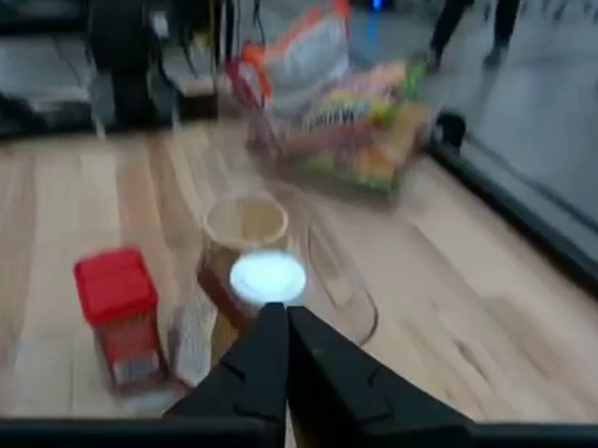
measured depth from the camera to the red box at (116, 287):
30.7 cm
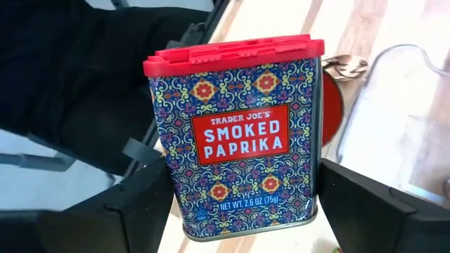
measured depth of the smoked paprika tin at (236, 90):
8.0 cm
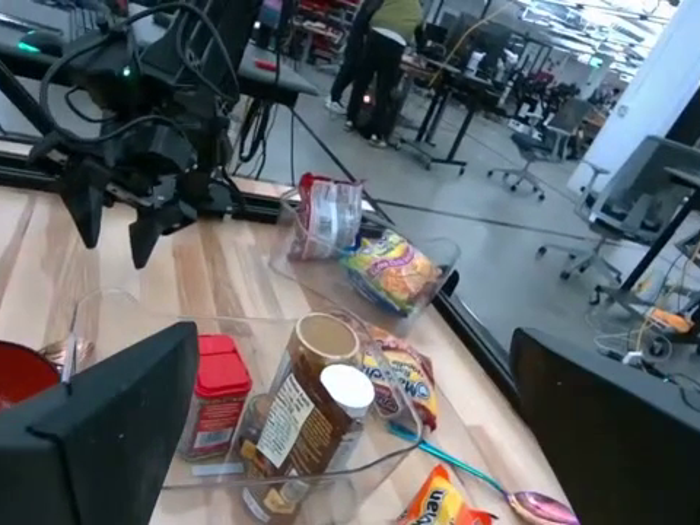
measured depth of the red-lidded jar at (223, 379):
36.8 cm
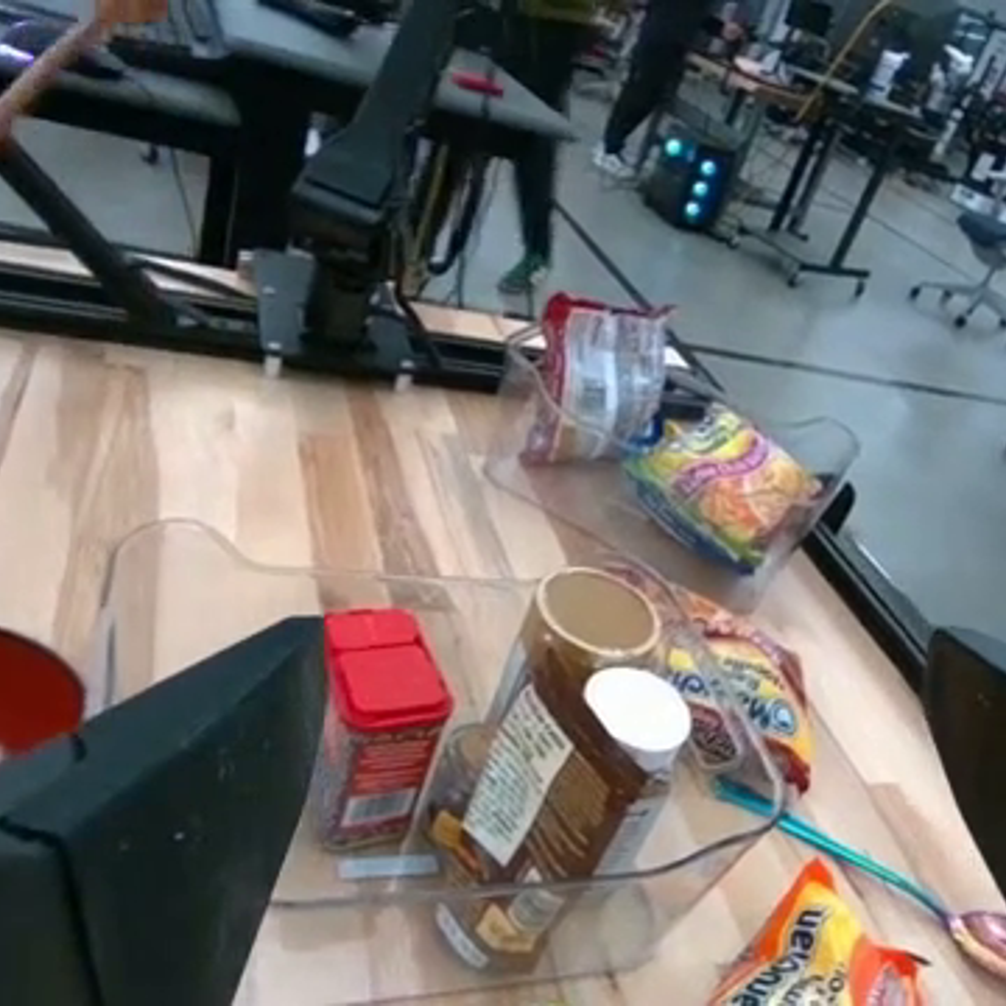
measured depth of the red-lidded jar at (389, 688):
36.9 cm
